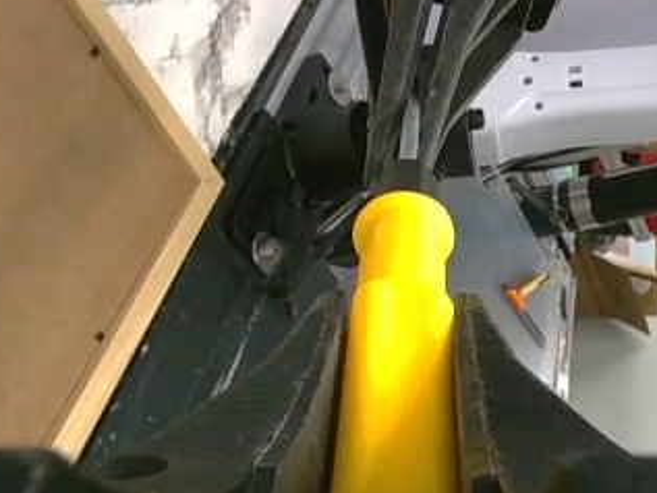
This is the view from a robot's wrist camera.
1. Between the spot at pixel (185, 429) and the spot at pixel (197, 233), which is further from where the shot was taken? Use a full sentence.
Given the spot at pixel (197, 233) and the spot at pixel (185, 429), the farther one from the lens is the spot at pixel (197, 233).
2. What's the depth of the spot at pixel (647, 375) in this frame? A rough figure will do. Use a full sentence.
The camera's distance to the spot at pixel (647, 375) comes out to 262 cm.
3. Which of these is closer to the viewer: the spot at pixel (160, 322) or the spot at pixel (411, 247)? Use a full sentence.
In the comparison between the spot at pixel (160, 322) and the spot at pixel (411, 247), the closer to the camera is the spot at pixel (411, 247).
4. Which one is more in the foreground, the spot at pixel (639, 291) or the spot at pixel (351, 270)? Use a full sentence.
Looking at the spot at pixel (639, 291) and the spot at pixel (351, 270), the camera sits closer to the spot at pixel (351, 270).
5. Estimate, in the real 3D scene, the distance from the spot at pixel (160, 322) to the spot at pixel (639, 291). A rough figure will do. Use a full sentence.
The 3D distance between the spot at pixel (160, 322) and the spot at pixel (639, 291) comes to 253 cm.
